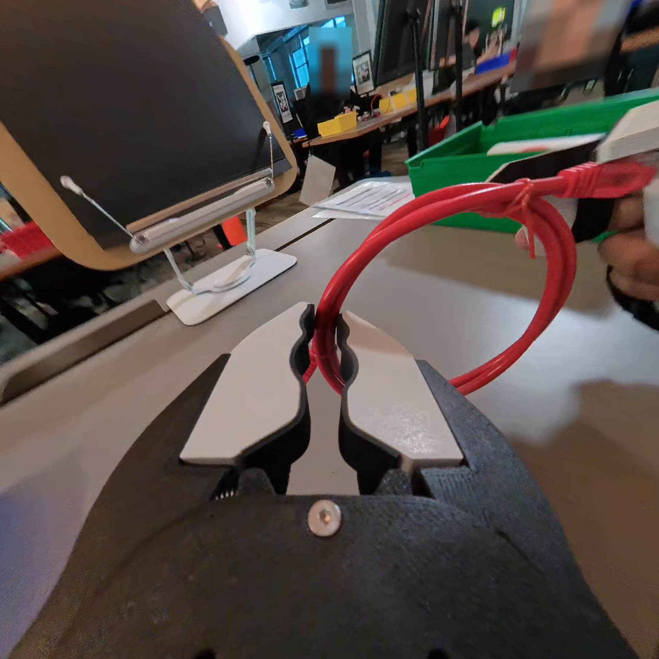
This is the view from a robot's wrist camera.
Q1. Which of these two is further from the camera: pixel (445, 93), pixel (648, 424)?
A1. pixel (445, 93)

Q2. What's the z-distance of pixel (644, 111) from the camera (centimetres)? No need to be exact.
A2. 10 centimetres

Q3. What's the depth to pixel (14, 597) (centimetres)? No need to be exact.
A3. 19 centimetres

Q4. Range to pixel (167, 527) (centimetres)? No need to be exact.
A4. 5 centimetres

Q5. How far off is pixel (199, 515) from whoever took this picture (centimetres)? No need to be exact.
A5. 5 centimetres

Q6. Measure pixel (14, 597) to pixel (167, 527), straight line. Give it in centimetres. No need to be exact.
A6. 28 centimetres

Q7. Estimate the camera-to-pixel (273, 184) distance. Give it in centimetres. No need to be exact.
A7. 41 centimetres

